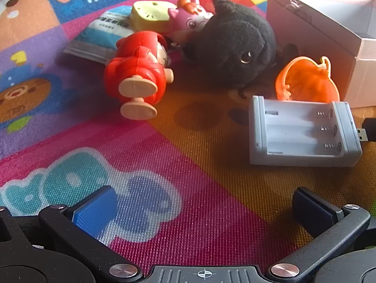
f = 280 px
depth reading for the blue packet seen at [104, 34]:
26.8cm.
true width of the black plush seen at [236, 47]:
6.5cm.
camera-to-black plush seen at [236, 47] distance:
20.9cm.
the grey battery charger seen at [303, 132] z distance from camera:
18.3cm.
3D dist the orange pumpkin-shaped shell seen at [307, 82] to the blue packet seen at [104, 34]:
20.7cm.
